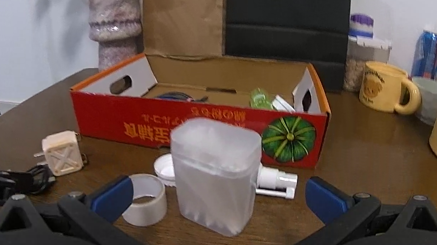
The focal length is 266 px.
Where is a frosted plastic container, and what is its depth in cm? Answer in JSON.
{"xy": [215, 175], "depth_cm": 18.0}
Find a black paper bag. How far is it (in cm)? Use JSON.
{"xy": [288, 1], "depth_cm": 47.8}
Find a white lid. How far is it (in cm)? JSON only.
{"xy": [164, 168], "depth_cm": 26.5}
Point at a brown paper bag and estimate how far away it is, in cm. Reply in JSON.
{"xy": [183, 9], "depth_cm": 56.3}
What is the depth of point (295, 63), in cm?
46.2
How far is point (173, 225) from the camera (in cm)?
21.5
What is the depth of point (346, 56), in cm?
51.4
